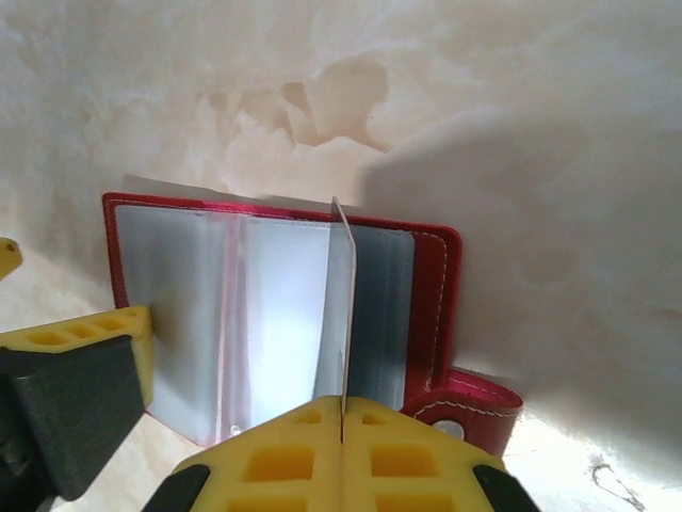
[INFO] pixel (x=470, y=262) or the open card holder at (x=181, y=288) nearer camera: pixel (x=470, y=262)
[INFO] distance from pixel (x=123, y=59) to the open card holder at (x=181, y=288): 109 mm
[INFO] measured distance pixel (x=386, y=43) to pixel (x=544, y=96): 48 mm
